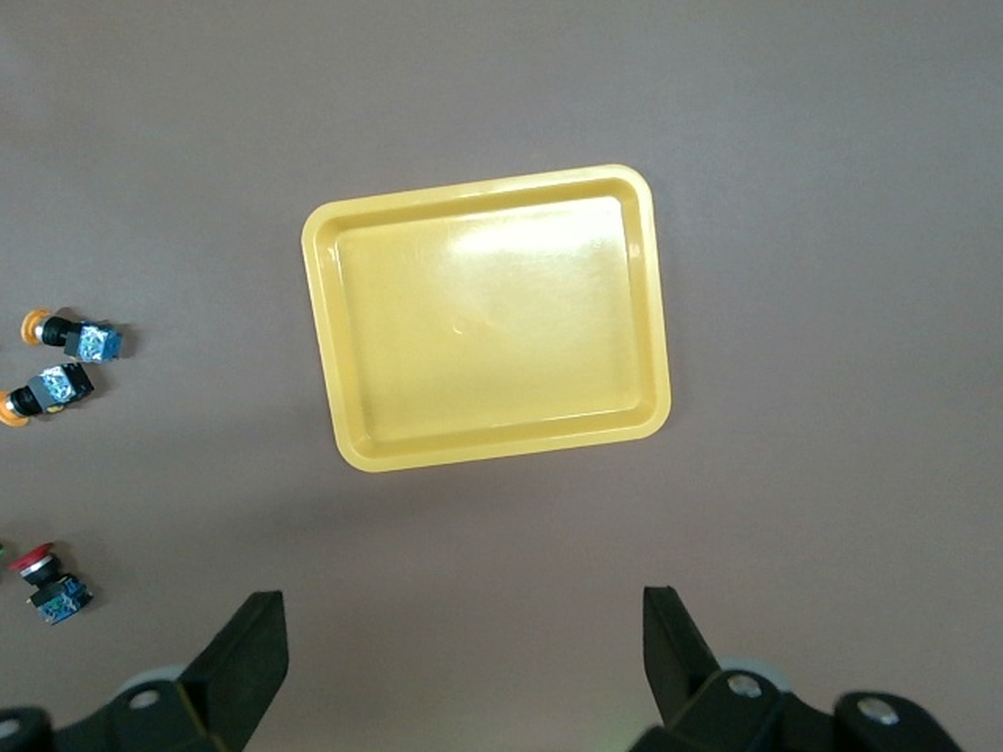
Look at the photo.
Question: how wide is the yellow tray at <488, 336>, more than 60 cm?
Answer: No

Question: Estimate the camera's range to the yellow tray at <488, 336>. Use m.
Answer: It's roughly 0.612 m from the lens.

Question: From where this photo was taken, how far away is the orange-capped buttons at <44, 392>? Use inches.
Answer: The orange-capped buttons at <44, 392> sits about 23.4 in away.

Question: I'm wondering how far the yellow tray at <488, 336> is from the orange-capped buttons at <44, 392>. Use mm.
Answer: Roughly 443 mm.

